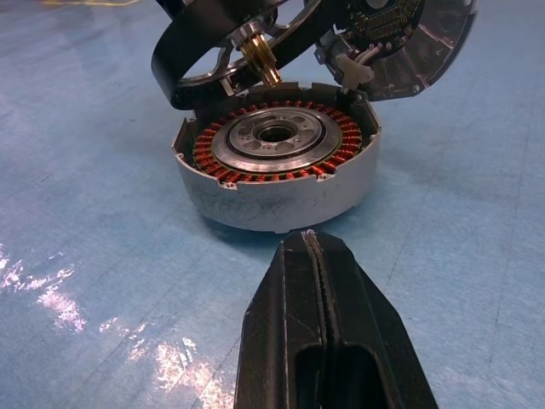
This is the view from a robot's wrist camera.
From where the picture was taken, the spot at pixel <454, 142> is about nineteen centimetres away.
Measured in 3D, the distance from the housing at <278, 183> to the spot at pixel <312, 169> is two centimetres.
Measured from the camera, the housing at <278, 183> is thirteen centimetres away.
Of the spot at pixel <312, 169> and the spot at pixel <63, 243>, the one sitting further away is the spot at pixel <63, 243>.
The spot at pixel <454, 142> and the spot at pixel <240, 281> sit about fifteen centimetres from each other.
